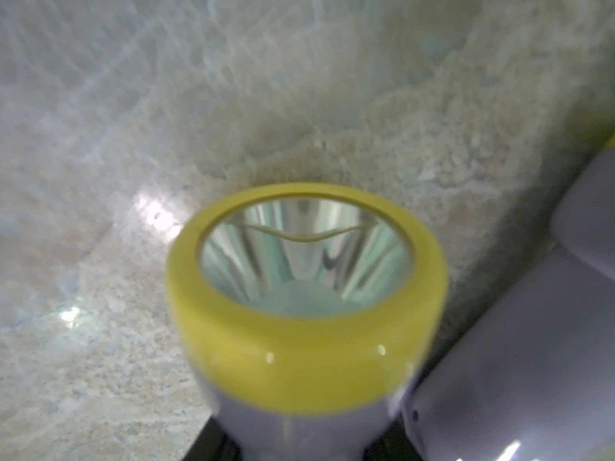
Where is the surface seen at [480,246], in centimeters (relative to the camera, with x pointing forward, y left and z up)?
(8.1, -5.3, -0.5)

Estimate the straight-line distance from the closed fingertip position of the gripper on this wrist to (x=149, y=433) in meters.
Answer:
0.07

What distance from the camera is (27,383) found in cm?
8.5

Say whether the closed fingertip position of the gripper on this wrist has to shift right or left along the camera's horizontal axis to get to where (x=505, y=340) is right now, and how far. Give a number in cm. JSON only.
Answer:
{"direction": "right", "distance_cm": 6.0}

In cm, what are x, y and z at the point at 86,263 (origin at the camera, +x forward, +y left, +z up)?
(7.0, 6.1, -0.9)

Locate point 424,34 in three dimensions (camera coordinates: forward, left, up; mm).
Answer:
(56, -25, 39)

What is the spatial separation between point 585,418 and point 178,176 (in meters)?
0.12

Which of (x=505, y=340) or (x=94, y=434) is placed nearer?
(x=505, y=340)

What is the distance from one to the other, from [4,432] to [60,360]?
47 millimetres

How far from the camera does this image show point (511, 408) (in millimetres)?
73

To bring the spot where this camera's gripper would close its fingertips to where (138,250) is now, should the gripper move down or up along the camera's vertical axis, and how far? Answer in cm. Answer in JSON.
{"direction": "up", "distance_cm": 4.7}

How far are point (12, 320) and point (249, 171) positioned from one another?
84 mm

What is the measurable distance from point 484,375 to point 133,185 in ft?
0.36

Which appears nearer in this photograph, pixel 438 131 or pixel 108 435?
pixel 438 131

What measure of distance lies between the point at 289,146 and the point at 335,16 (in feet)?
0.08

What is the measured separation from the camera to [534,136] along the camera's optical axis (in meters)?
0.07

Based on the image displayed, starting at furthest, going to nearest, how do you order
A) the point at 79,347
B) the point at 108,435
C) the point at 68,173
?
the point at 108,435
the point at 79,347
the point at 68,173

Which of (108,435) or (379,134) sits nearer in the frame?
(379,134)

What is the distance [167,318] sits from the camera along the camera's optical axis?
0.08 m

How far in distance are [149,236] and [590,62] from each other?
11.4 cm

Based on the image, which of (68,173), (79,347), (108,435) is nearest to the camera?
(68,173)

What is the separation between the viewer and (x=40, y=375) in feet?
0.28

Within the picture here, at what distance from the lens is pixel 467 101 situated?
0.204ft

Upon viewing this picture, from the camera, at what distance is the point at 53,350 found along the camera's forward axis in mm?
81

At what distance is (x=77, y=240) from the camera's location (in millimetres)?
67

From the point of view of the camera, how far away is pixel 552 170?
7.2 cm

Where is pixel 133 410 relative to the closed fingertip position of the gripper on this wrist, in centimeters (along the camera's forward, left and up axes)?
(0.2, 6.5, -1.3)
